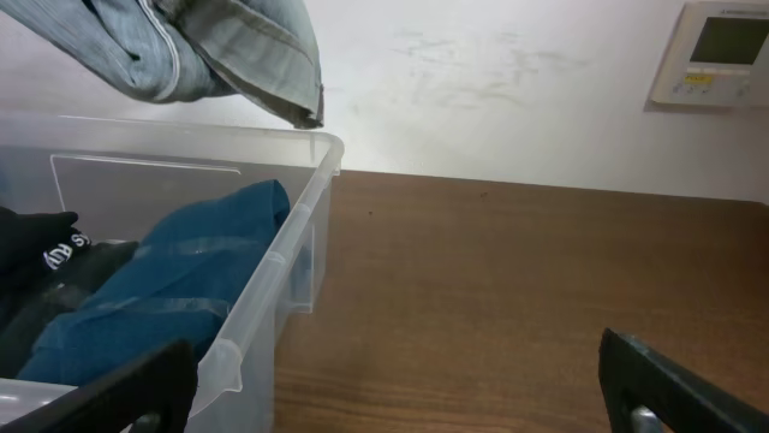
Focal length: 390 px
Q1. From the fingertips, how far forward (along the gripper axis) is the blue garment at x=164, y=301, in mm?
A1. 131 millimeters

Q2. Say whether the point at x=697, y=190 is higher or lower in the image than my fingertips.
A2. higher

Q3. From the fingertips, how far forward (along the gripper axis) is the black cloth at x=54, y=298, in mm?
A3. 157 millimeters

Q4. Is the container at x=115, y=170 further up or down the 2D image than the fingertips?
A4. up

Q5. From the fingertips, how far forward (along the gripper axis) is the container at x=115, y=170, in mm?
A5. 287 millimeters

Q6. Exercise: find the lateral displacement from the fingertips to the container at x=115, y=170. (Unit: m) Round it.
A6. left: 0.26 meters

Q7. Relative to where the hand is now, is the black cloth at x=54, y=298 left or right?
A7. left

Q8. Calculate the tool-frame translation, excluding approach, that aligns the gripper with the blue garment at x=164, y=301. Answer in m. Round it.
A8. left: 0.14 meters, down: 0.08 meters

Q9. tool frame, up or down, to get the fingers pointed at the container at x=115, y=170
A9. down

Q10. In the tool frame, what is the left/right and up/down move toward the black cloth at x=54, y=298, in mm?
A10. left: 239 millimeters, down: 101 millimeters

